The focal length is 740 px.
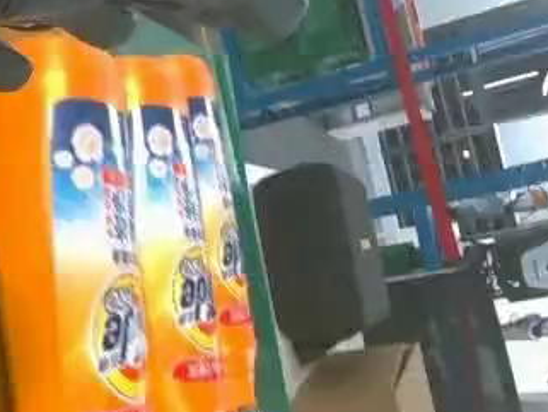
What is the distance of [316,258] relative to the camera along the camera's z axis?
3.027ft

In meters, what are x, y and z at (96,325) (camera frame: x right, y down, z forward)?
(-0.086, 0.058, 0.350)

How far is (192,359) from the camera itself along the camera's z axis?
0.433 m

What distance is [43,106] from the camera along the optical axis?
0.353 metres

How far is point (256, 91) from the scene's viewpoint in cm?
296.9

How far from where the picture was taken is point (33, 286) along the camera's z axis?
343mm

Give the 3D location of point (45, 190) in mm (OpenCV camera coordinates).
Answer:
(-110, -8, 345)

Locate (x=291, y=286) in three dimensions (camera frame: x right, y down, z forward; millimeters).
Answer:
(17, 99, 928)

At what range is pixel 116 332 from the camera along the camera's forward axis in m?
0.360

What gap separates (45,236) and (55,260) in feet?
0.042

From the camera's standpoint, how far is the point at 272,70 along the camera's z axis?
2974mm

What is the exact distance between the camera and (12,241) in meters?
0.349

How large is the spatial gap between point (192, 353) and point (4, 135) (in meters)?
0.170

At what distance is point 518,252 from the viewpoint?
12.310ft
